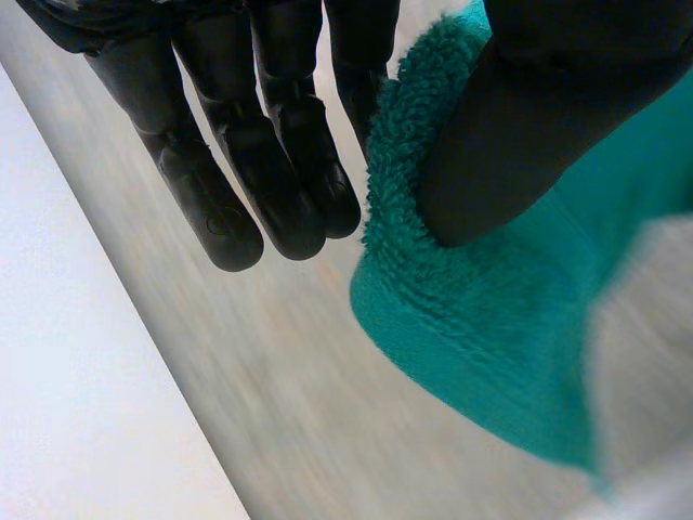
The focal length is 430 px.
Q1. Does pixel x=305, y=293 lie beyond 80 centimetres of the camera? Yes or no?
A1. No.

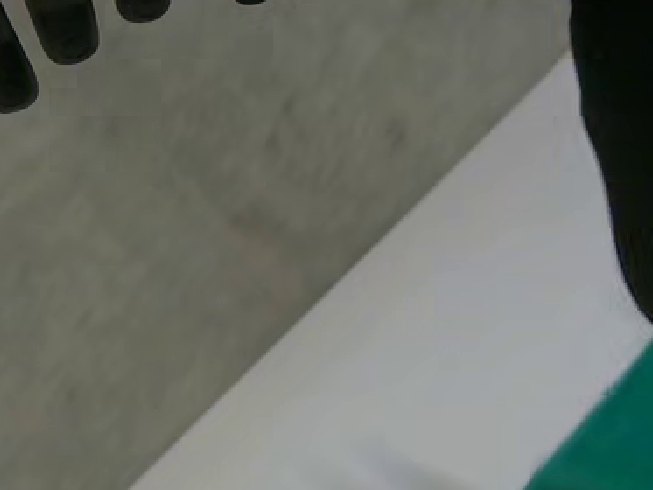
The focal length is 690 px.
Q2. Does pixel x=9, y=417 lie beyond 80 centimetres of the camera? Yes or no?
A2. No.

